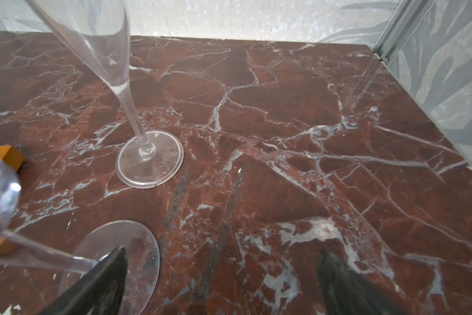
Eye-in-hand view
<question>I need the approach-axis distance from the fingertips to the stem located at (34, 254).</question>
<answer>~1.4 inches.</answer>
<question>Align with the stem located at (34, 254): left or right?</question>
<answer>Left.</answer>
